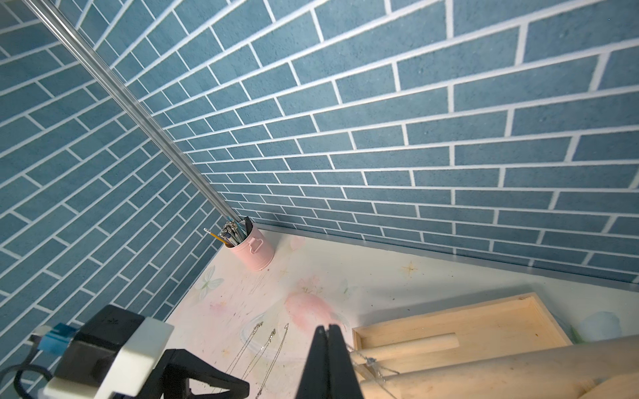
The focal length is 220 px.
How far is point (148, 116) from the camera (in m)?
0.65
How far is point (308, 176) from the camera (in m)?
0.53
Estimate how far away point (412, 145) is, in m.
0.36
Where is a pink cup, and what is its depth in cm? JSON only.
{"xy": [254, 251], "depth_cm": 62.6}
